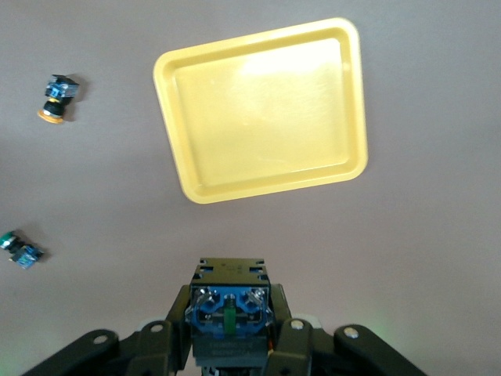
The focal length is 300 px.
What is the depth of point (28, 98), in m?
0.534
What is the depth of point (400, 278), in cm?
62.6
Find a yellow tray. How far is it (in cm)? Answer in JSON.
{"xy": [263, 107], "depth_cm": 52.9}
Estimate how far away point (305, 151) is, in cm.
55.2
